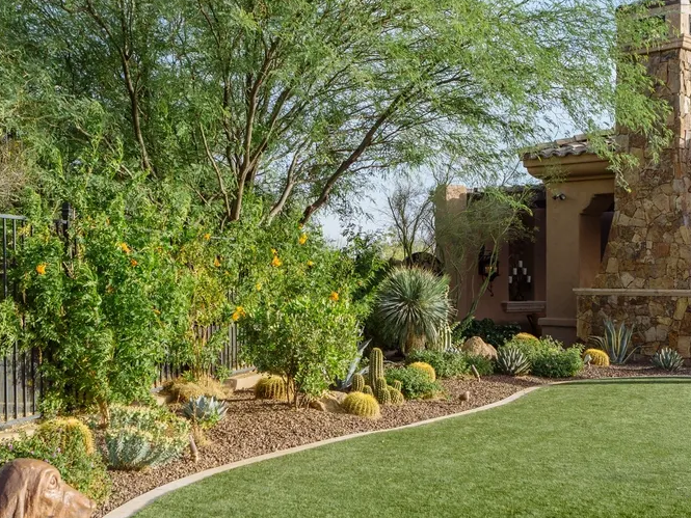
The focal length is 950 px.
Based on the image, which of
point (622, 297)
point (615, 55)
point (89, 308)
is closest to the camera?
point (89, 308)

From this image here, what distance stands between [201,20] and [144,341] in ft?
13.1

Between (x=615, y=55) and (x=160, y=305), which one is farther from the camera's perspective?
(x=615, y=55)

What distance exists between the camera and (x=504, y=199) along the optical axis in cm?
1556

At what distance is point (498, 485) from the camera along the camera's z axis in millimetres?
7263

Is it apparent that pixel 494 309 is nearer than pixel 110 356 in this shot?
No

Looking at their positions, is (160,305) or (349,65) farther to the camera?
(349,65)

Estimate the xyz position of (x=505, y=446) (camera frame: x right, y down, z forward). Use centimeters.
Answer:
(153, 179, 896)

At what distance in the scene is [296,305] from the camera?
10.3m

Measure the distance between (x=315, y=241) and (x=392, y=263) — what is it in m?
6.70

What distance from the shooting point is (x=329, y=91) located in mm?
12043

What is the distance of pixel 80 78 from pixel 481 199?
10977 mm

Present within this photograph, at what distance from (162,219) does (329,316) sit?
214 cm

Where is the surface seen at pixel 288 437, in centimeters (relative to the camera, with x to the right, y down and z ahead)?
(-57, 180, 951)

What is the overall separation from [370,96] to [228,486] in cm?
642

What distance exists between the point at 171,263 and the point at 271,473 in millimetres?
2579

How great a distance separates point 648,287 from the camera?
16.9 metres

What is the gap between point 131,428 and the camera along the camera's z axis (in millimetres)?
7752

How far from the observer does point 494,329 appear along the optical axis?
18493mm

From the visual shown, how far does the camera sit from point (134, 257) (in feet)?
28.9

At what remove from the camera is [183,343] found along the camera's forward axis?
1010 centimetres

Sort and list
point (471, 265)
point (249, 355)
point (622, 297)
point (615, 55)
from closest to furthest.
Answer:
point (249, 355) → point (615, 55) → point (622, 297) → point (471, 265)

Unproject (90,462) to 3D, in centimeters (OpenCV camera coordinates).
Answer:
(-179, 144, 673)
